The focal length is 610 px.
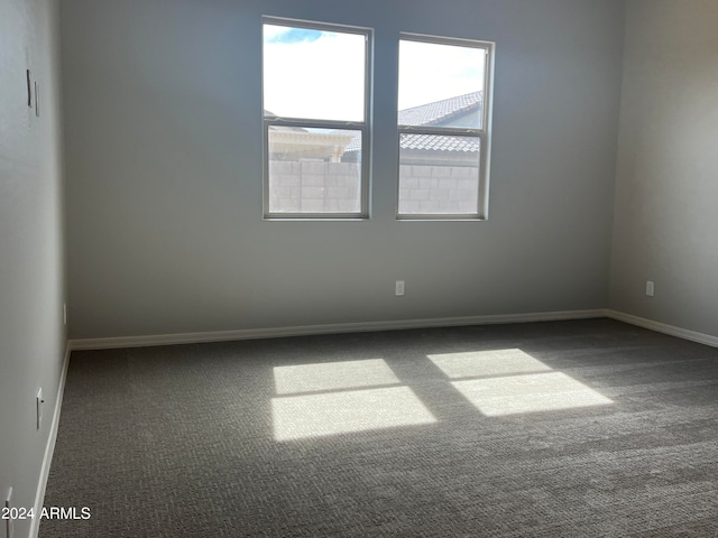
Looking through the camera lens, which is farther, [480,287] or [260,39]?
[480,287]

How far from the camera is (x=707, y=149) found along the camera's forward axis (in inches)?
177

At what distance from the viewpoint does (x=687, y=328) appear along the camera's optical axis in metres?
4.69

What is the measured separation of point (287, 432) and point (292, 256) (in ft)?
6.23

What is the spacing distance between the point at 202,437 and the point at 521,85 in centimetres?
372

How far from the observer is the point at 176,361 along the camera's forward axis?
387 centimetres

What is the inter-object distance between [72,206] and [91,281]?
19.9 inches

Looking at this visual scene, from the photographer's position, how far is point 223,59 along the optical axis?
416cm

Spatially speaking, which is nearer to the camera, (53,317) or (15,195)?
(15,195)

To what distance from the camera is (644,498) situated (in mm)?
2221

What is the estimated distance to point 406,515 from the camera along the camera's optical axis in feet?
6.86

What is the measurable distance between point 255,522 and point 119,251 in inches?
102

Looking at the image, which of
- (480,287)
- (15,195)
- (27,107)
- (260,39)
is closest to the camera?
(15,195)

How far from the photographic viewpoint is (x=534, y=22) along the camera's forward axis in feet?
16.0

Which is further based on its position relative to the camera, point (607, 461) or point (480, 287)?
point (480, 287)

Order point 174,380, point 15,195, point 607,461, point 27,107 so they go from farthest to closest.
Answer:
point 174,380
point 607,461
point 27,107
point 15,195

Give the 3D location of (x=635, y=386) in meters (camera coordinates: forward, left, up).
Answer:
(3.52, -1.60, -0.68)

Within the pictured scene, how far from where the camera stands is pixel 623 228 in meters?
5.29

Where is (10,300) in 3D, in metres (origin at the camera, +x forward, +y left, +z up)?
(1.66, 0.95, -0.09)

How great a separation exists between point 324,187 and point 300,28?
1.15 m

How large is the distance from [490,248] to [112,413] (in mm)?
3191

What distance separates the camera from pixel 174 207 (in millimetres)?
4168

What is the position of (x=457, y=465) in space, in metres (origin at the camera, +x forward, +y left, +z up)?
(2.47, -0.40, -0.80)
